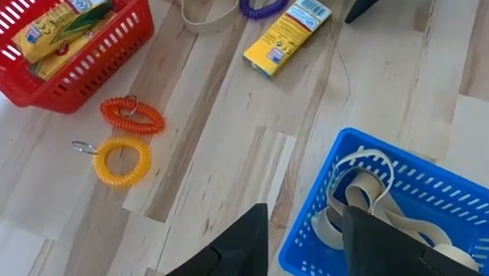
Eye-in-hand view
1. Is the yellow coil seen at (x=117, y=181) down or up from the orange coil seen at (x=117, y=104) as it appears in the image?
Down
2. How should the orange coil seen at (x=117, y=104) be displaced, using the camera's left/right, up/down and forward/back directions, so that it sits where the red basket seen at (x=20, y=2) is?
Left by 94mm, up by 98mm and back by 2mm
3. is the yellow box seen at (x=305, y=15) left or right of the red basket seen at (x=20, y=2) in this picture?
Right
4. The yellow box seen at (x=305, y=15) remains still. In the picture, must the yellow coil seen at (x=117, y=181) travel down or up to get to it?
Up
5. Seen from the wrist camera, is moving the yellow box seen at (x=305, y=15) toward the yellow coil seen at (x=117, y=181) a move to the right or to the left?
Left
